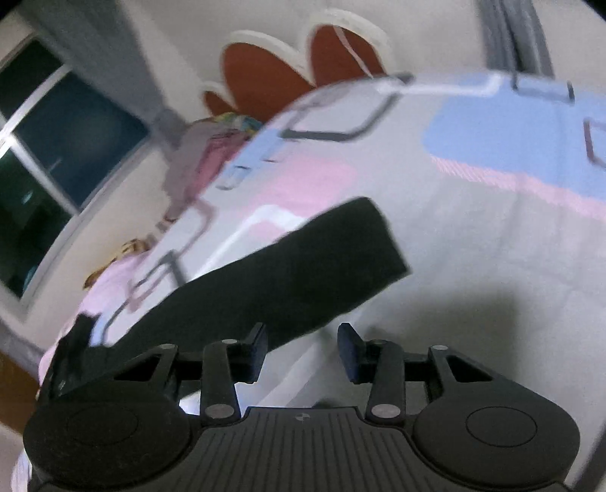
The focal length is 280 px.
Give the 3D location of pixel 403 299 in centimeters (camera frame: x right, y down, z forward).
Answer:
(7.0, 2.9, 19.1)

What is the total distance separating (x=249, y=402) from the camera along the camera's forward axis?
200 mm

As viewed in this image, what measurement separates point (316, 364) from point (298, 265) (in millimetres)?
98

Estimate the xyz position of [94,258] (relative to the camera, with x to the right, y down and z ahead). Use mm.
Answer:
(-1348, -1, 1452)

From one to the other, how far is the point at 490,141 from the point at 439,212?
12.3 cm

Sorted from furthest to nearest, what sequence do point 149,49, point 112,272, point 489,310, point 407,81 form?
point 149,49 > point 112,272 > point 407,81 > point 489,310

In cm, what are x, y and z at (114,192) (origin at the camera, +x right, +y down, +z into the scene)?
(-118.5, -41.7, 144.6)

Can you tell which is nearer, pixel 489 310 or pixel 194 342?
pixel 489 310

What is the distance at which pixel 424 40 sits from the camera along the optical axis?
0.543m

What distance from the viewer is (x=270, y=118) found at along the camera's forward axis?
3.955 feet

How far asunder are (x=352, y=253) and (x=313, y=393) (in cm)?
12.0

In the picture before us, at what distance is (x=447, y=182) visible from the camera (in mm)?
234

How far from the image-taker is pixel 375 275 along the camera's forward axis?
216 millimetres

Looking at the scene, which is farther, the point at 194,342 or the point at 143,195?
the point at 143,195

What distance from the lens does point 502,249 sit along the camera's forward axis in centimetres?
16.9

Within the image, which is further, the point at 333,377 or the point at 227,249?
the point at 227,249

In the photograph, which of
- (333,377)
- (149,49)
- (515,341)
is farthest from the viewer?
(149,49)

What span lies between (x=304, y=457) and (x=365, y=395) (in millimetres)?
135

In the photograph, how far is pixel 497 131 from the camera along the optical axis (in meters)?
0.239

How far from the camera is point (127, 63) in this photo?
44.95 inches

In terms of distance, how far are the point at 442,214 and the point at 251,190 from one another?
0.987 ft

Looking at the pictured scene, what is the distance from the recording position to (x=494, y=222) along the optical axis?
0.604 ft

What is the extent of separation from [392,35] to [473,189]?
2.259ft
